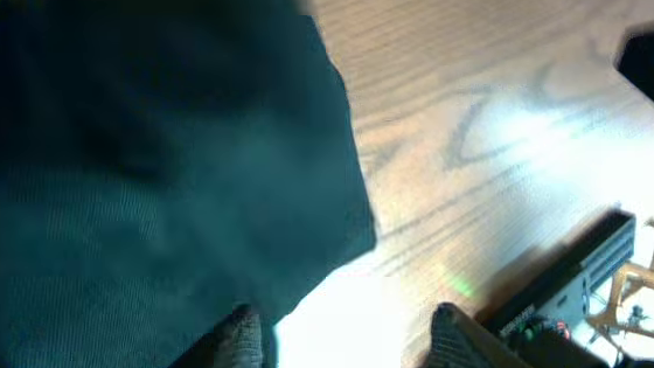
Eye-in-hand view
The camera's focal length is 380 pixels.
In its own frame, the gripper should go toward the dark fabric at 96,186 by 105 mm to the left and 4 mm up.
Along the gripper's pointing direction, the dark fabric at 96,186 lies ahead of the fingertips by 71 mm.
